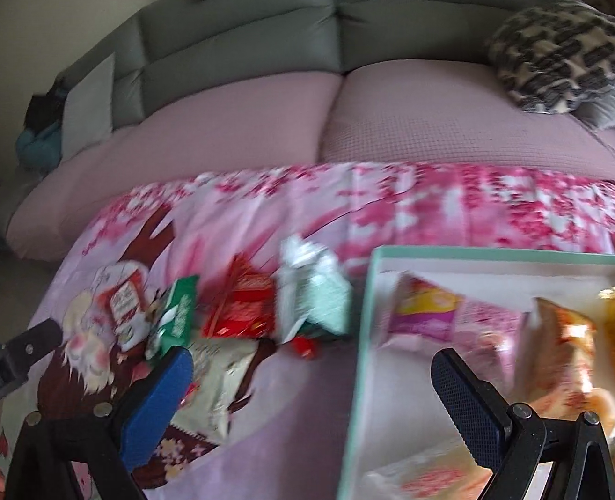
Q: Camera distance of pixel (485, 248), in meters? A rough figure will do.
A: 0.19 meters
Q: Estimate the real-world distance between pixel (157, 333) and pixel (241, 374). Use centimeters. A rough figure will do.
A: 7 centimeters
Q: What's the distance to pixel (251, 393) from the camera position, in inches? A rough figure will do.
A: 8 inches
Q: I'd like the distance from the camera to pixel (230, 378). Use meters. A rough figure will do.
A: 0.19 meters
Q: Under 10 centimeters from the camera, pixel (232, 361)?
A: No
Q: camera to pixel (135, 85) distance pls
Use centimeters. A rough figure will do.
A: 88 centimeters
